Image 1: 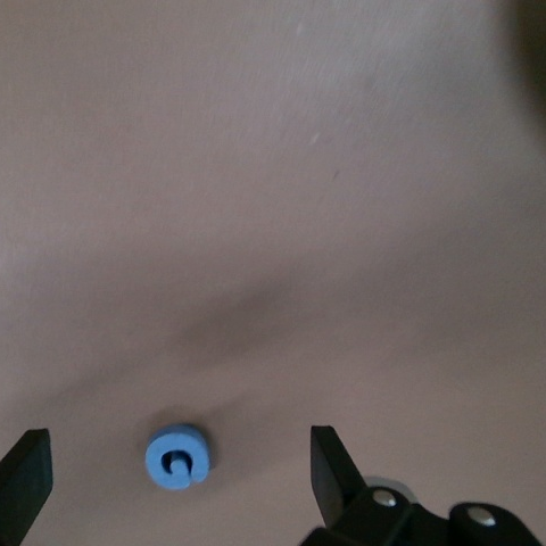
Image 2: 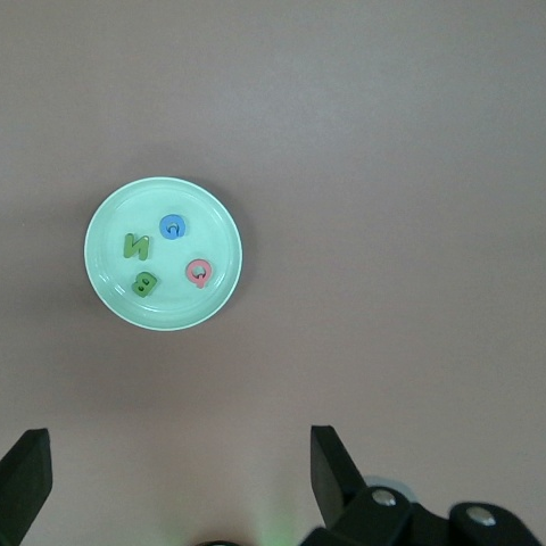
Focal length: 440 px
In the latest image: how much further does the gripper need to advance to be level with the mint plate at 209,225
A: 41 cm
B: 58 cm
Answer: A
